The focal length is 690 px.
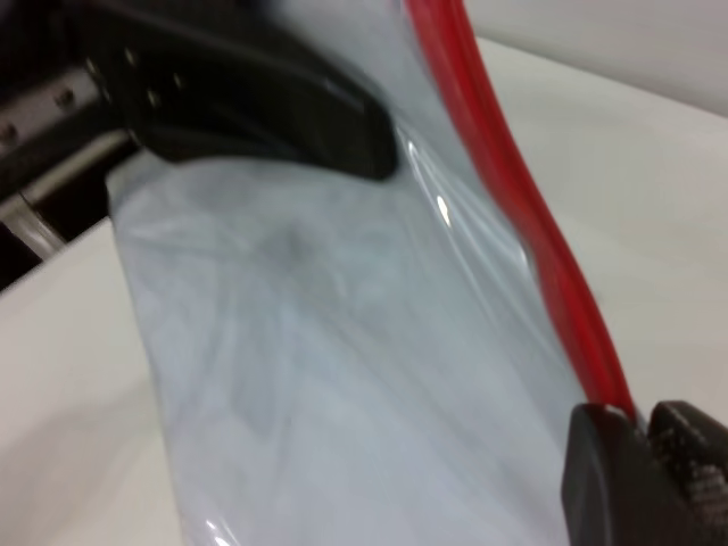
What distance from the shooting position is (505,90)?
0.44m

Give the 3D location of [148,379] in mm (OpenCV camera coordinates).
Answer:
(-127, 61, 422)

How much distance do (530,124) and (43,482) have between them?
35.3cm

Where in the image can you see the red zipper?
(512, 193)

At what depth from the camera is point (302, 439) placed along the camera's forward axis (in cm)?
34.9

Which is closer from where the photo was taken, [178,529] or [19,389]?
[178,529]

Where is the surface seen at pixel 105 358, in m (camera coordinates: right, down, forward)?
(-0.166, 0.053, 0.458)

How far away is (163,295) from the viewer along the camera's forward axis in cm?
46.1

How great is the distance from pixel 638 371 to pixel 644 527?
0.20 metres

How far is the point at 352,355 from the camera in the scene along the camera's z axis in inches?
14.43

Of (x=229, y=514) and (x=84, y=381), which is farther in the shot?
(x=84, y=381)

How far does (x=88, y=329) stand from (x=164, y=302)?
0.247 feet

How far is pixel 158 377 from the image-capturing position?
419 millimetres

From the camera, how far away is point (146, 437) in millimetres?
388

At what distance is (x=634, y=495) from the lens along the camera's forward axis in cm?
8.9

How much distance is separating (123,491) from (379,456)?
0.14 m

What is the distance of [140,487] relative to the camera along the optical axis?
1.198ft
